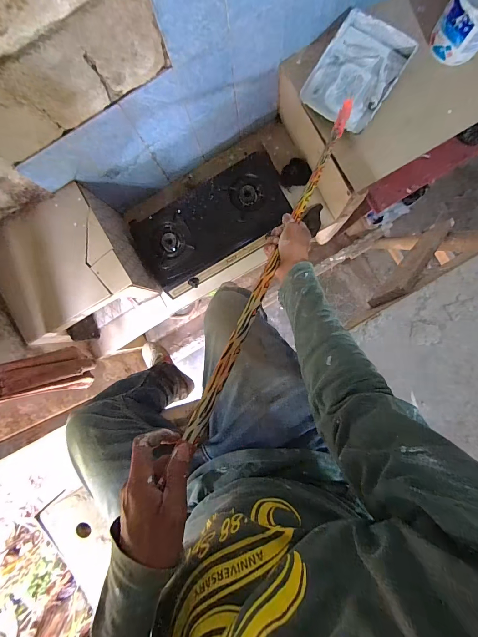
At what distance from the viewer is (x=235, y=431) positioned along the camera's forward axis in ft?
1.593

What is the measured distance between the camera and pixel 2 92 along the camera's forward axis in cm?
74.1

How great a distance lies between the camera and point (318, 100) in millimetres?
1076

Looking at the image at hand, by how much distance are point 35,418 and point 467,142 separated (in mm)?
2002

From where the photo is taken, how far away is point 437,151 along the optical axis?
49.17 inches

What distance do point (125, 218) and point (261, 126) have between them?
32.50 inches

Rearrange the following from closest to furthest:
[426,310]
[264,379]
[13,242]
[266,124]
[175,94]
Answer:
[264,379] < [426,310] < [175,94] < [13,242] < [266,124]

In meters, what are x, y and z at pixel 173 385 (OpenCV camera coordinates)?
(-0.206, 0.210, 0.930)

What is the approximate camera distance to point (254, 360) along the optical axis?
51.1 cm

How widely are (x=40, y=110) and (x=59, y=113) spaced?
0.050m

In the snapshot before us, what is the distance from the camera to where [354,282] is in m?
1.971

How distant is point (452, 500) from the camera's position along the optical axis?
215 millimetres

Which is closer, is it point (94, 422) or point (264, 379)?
point (264, 379)

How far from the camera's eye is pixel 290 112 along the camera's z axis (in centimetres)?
123.3

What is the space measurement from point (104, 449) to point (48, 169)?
0.984m

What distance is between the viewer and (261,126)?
4.581 ft

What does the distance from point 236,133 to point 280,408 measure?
1.337 meters

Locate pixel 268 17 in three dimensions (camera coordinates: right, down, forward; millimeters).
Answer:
(92, -940, 922)

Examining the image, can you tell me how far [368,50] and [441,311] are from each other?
107.8cm

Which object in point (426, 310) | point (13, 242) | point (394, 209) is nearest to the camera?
point (426, 310)

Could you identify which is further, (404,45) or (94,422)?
(404,45)

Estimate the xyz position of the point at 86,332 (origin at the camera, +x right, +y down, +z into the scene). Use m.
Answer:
(-0.734, 0.069, 1.418)
